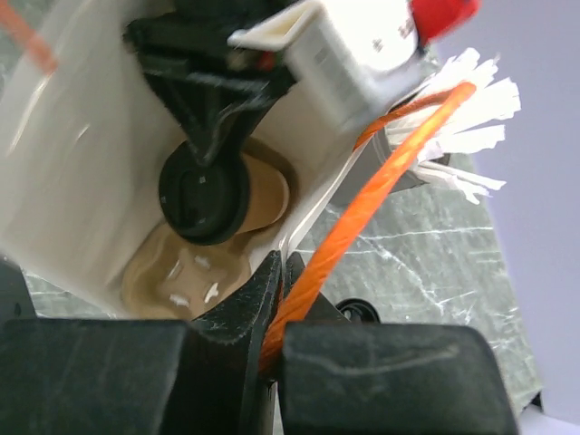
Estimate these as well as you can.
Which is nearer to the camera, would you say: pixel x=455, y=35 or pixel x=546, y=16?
pixel x=546, y=16

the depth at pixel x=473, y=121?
14.8 inches

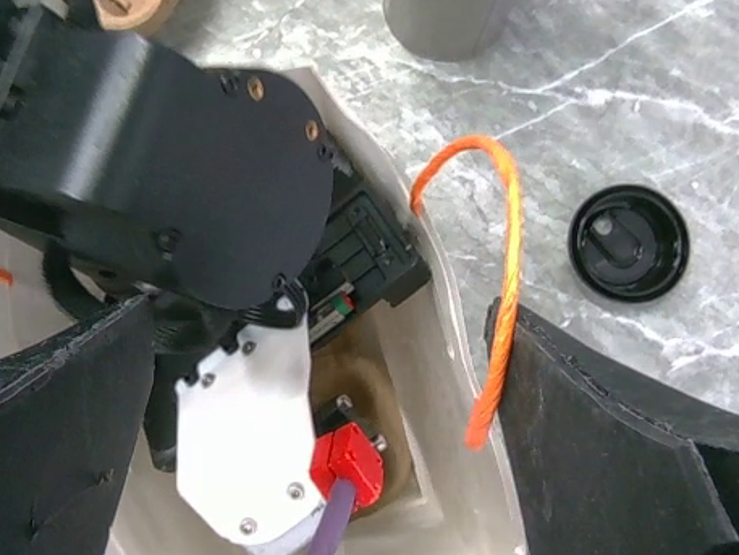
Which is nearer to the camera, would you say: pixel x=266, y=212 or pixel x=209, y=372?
pixel x=266, y=212

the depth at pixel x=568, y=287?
19.6 inches

